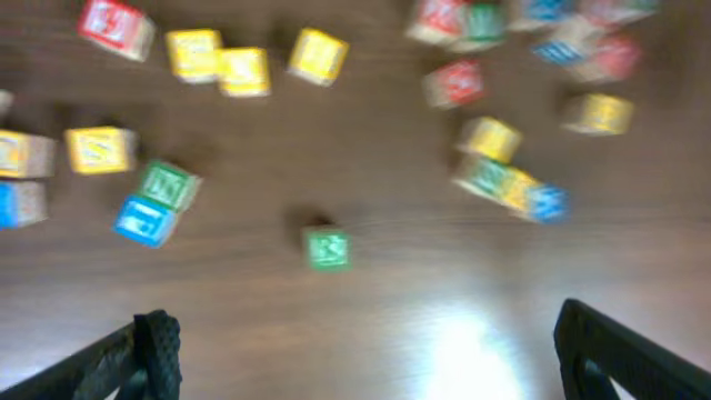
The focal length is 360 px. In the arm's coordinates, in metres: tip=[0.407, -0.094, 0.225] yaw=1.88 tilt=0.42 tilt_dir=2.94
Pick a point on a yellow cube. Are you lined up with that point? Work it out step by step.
Yellow cube: at (242, 61)
Spot straight below the gripper: (298, 213)
Offset right in the picture ≈ -0.044 m
Offset up in the picture ≈ 0.120 m
Picture right, in the arm's axes = (cos(yaw), sin(yaw)) = (cos(1.88), sin(1.88)) = (-0.304, 0.953)
Picture up, in the arm's axes = (-sin(yaw), cos(yaw)) = (-0.953, -0.304)
Move = offset right × picture right + offset up × picture up = -0.044 × (-0.304, 0.953) + 0.120 × (-0.953, -0.304) = (-0.101, -0.078) m
New position = tip + move = (0.407, -0.094) + (-0.101, -0.078) = (0.306, -0.172) m
Length of the move = √((-0.101)² + (-0.078)²) = 0.128 m
Lined up (within 0.02 m)? 0.128 ≥ 0.02, so no
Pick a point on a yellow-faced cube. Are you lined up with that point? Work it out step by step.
Yellow-faced cube: at (319, 51)
Spot straight below the gripper: (298, 213)
Offset right in the picture ≈ 0.014 m
Offset up in the picture ≈ 0.132 m
Picture right, in the arm's axes = (cos(yaw), sin(yaw)) = (cos(1.88), sin(1.88)) = (-0.304, 0.953)
Picture up, in the arm's axes = (-sin(yaw), cos(yaw)) = (-0.953, -0.304)
Move = offset right × picture right + offset up × picture up = 0.014 × (-0.304, 0.953) + 0.132 × (-0.953, -0.304) = (-0.130, -0.027) m
New position = tip + move = (0.407, -0.094) + (-0.130, -0.027) = (0.277, -0.121) m
Length of the move = √((-0.130)² + (-0.027)²) = 0.133 m
Lined up (within 0.02 m)? 0.133 ≥ 0.02, so no
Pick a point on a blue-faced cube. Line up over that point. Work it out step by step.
Blue-faced cube: at (147, 220)
Spot straight below the gripper: (298, 213)
Offset right in the picture ≈ -0.115 m
Offset up in the picture ≈ 0.000 m
Picture right, in the arm's axes = (cos(yaw), sin(yaw)) = (cos(1.88), sin(1.88)) = (-0.304, 0.953)
Picture up, in the arm's axes = (-sin(yaw), cos(yaw)) = (-0.953, -0.304)
Move = offset right × picture right + offset up × picture up = -0.115 × (-0.304, 0.953) + 0.000 × (-0.953, -0.304) = (0.035, -0.110) m
New position = tip + move = (0.407, -0.094) + (0.035, -0.110) = (0.442, -0.204) m
Length of the move = √(0.035² + (-0.110)²) = 0.115 m
Already lined up (within 0.02 m)? 0.115 ≥ 0.02, so no
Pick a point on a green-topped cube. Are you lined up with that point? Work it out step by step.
Green-topped cube: at (169, 185)
Spot straight below the gripper: (298, 213)
Offset right in the picture ≈ -0.098 m
Offset up in the picture ≈ 0.027 m
Picture right, in the arm's axes = (cos(yaw), sin(yaw)) = (cos(1.88), sin(1.88)) = (-0.304, 0.953)
Picture up, in the arm's axes = (-sin(yaw), cos(yaw)) = (-0.953, -0.304)
Move = offset right × picture right + offset up × picture up = -0.098 × (-0.304, 0.953) + 0.027 × (-0.953, -0.304) = (0.004, -0.102) m
New position = tip + move = (0.407, -0.094) + (0.004, -0.102) = (0.411, -0.196) m
Length of the move = √(0.004² + (-0.102)²) = 0.102 m
Lined up (within 0.02 m)? 0.102 ≥ 0.02, so no
